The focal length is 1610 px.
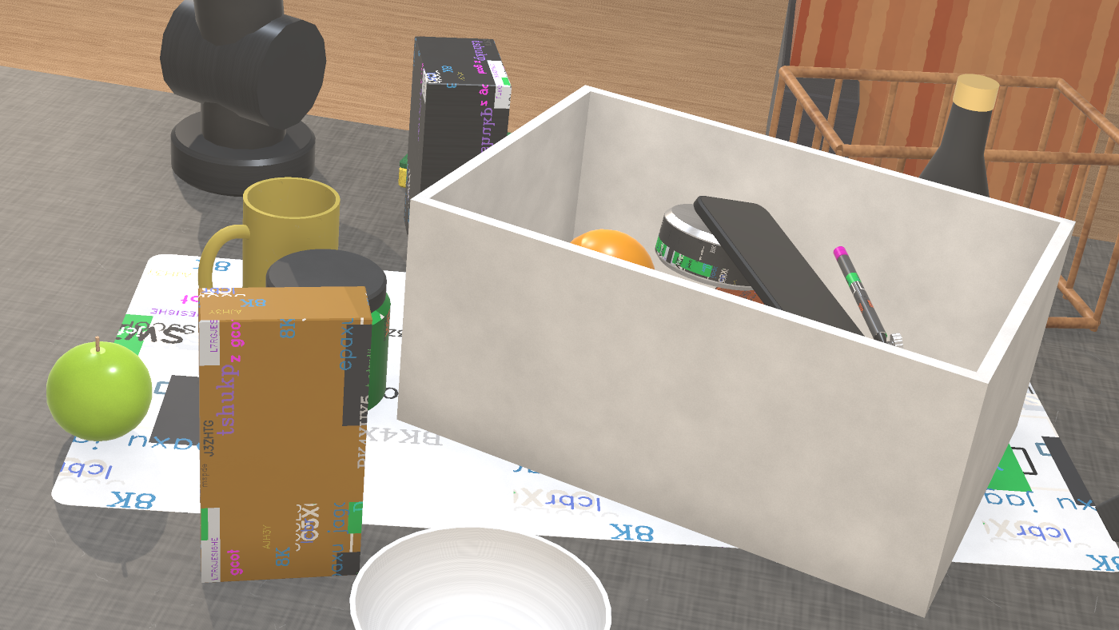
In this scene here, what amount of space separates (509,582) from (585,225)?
0.407 meters

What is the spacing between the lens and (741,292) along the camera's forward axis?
3.724ft

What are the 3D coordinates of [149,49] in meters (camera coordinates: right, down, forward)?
(-0.895, -0.578, 3.514)

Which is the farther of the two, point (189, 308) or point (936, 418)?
point (189, 308)

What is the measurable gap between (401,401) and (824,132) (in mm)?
398

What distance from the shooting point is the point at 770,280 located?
3.448 feet

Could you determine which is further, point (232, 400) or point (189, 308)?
point (189, 308)

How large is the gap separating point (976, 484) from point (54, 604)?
571 millimetres

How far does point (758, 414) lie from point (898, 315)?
0.837 feet

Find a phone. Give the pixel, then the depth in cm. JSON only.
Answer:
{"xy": [770, 261], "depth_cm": 107.3}

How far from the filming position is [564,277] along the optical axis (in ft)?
3.312

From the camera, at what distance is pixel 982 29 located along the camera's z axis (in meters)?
2.870

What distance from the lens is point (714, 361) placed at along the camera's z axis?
38.77 inches

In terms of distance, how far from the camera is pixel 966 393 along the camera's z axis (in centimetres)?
91.6

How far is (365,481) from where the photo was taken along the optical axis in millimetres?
1055

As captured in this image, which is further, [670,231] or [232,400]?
[670,231]

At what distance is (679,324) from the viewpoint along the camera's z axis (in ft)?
3.232

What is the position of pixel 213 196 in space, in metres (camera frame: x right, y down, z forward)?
(-0.300, -0.103, 1.397)

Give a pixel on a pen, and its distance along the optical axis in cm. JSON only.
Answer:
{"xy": [860, 295], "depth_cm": 107.7}
